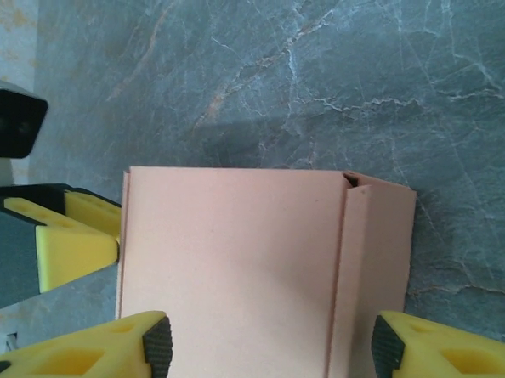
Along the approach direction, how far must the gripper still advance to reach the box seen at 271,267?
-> 2.4 cm
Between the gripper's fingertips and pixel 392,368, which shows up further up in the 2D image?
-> the gripper's fingertips
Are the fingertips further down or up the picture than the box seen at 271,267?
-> down
